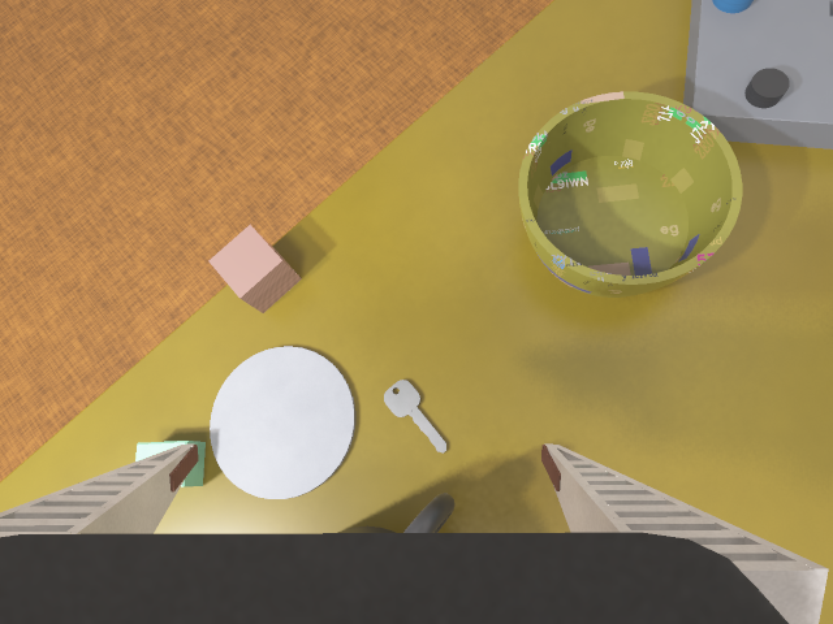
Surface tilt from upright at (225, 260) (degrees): 90
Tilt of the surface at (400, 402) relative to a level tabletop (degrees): 0
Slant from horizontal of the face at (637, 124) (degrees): 81
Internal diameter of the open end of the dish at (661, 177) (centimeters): 10.1
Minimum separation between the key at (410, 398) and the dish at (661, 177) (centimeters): 10.3
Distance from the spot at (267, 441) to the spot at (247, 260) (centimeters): 10.7
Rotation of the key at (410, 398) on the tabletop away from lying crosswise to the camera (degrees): 51
